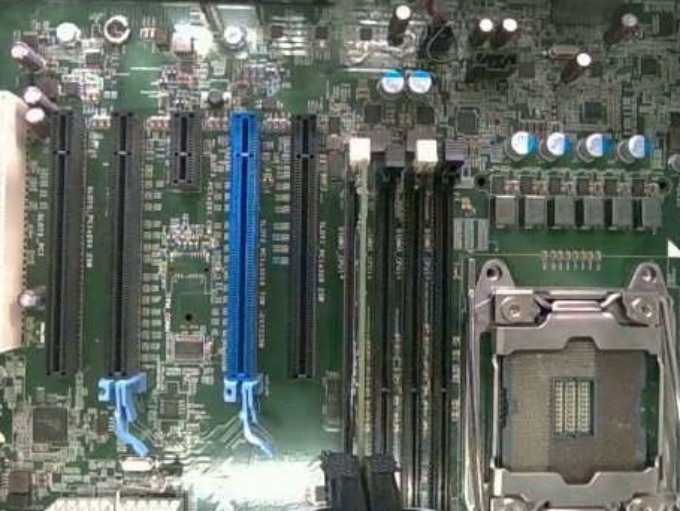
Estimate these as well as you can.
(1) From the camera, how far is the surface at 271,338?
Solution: Close to 0.208 m.
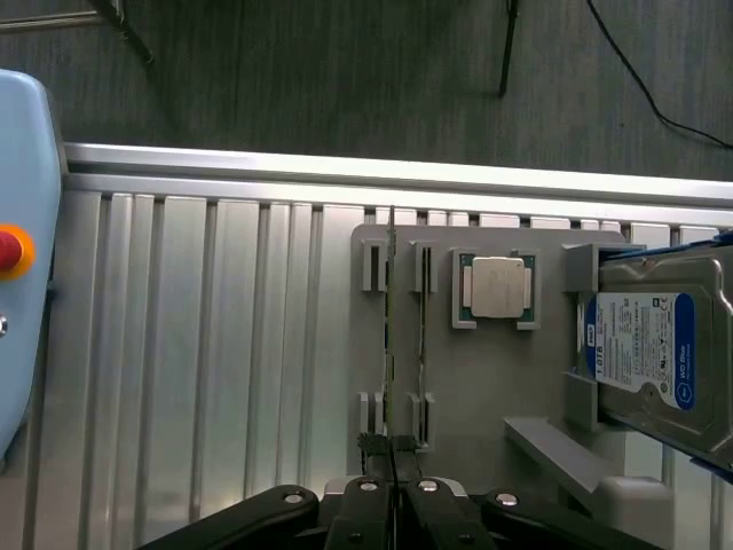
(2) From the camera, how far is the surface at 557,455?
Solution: Close to 0.263 m.
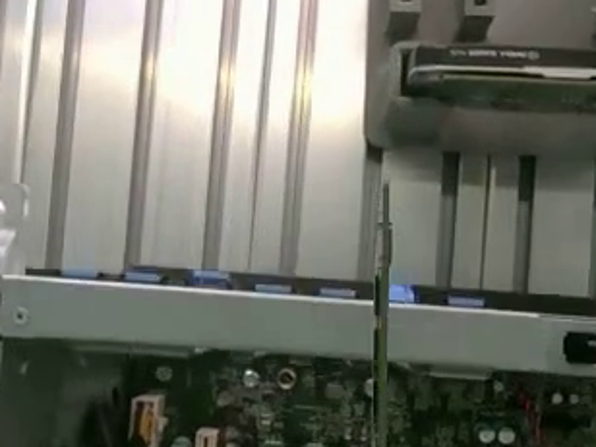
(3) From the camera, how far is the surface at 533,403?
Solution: Close to 0.356 m.
